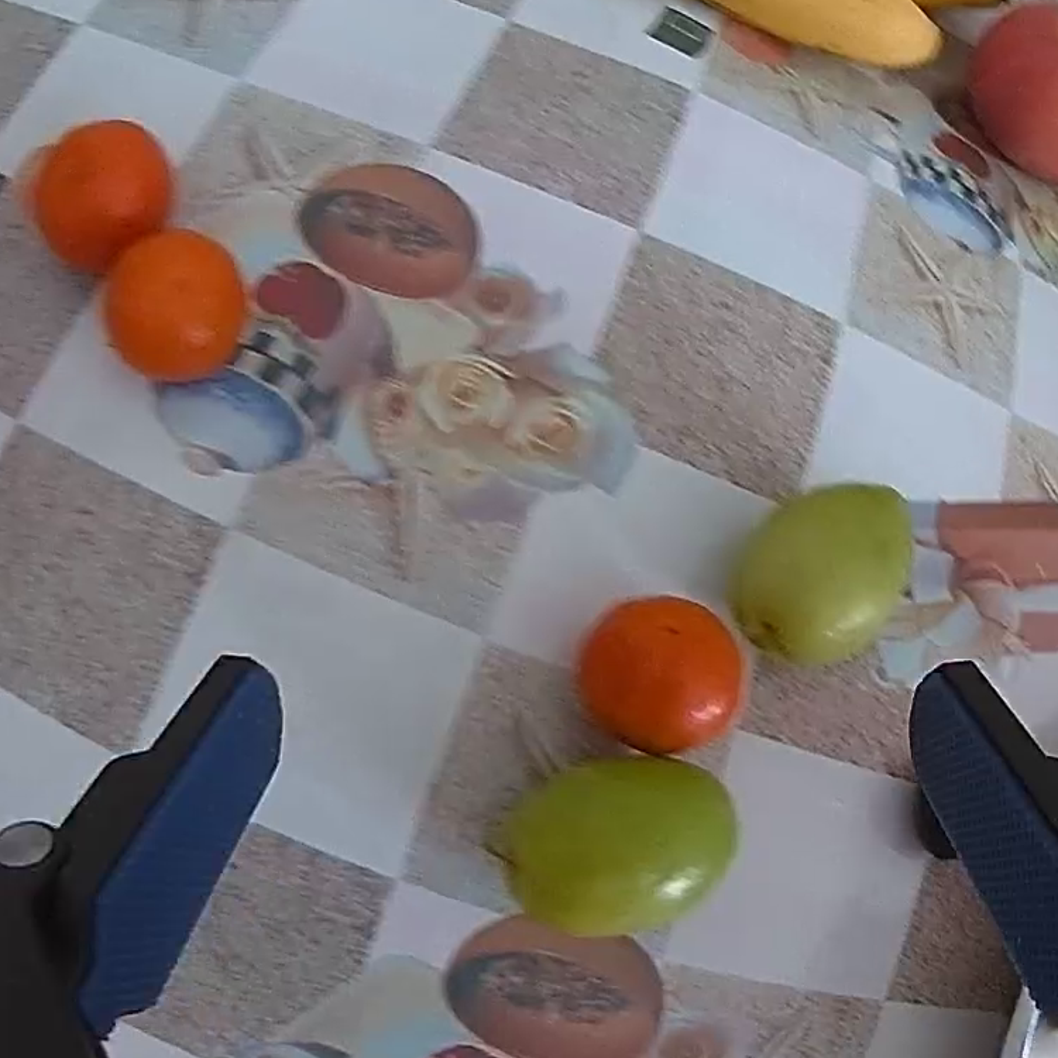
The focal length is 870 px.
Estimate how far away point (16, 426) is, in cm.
18.4
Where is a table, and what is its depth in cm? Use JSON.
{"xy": [713, 219], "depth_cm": 25.0}
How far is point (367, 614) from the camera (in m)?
0.191
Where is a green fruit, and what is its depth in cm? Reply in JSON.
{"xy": [621, 842], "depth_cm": 15.3}
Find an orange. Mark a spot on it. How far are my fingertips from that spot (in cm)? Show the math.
Where the fingertips would meet: pixel (586, 647), depth: about 13.1 cm
Orange: pixel (660, 673), depth: about 17.3 cm
Forward = object depth - fingertip depth = 17.3 - 13.1 = 4.2 cm
Right of the fingertips: about 1.5 cm
Down from the fingertips: about 1.7 cm
Straight-line distance = sqrt(forward^2 + right^2 + down^2) = sqrt(4.2^2 + 1.5^2 + 1.7^2) = 4.8 cm
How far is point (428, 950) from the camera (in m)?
0.165
